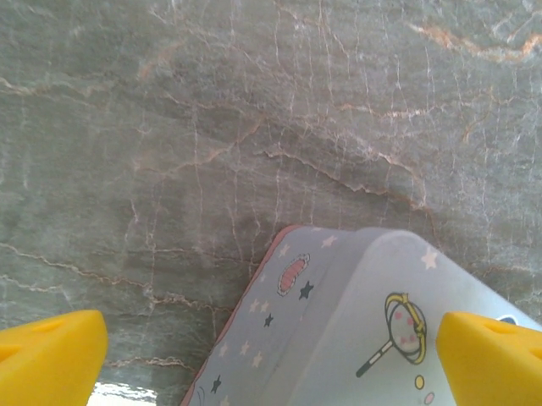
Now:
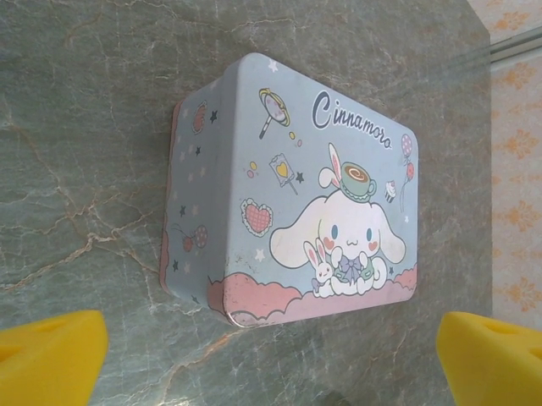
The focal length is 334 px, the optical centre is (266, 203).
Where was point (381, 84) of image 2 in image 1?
out of view
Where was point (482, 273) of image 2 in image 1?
out of view
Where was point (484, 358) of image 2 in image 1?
on the gripper
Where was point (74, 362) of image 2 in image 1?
on the gripper
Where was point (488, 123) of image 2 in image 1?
out of view
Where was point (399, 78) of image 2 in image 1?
out of view
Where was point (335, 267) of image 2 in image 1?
out of view
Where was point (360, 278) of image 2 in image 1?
out of view
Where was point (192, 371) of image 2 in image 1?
out of view
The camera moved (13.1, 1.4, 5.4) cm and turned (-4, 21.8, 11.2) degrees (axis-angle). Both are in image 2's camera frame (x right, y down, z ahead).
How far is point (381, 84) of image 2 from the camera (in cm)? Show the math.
In image 1: out of view, so can't triangulate
Depth by eye ≈ 37.4 cm
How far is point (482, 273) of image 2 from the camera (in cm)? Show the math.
In image 1: out of view, so can't triangulate
Depth by eye ≈ 55.7 cm
